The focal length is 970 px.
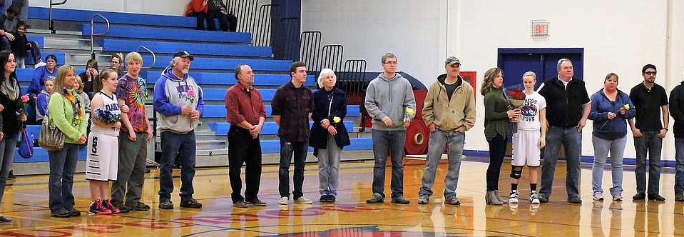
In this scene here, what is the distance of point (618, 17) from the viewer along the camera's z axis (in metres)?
17.2

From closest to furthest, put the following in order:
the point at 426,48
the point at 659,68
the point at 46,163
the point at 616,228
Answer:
1. the point at 616,228
2. the point at 46,163
3. the point at 659,68
4. the point at 426,48

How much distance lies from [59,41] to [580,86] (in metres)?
10.4

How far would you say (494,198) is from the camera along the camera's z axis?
10289 mm

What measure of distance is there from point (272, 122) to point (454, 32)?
170 inches

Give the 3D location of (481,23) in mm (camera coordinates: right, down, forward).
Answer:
(2716, -1845, 18907)

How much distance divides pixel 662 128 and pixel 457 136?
2.58m

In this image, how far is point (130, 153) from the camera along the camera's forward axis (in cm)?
919

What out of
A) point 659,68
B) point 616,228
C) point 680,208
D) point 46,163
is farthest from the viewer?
point 659,68

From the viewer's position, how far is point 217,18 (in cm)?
2022

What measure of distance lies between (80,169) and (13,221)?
5781 millimetres

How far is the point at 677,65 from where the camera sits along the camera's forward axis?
16.5 meters

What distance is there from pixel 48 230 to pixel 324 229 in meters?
2.24

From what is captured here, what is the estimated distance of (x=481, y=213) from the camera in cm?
948

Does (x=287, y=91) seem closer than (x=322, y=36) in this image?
Yes

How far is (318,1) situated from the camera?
21.3 metres

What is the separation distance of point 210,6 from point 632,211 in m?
12.1

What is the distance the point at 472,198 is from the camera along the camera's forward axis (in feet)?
36.2

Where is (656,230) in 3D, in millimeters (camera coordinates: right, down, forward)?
(2673, 954, 8216)

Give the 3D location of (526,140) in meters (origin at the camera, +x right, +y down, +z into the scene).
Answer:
(1.96, 0.24, 10.32)

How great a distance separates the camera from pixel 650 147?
1107 centimetres

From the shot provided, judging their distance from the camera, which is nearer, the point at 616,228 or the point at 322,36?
the point at 616,228

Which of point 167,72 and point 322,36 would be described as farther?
point 322,36
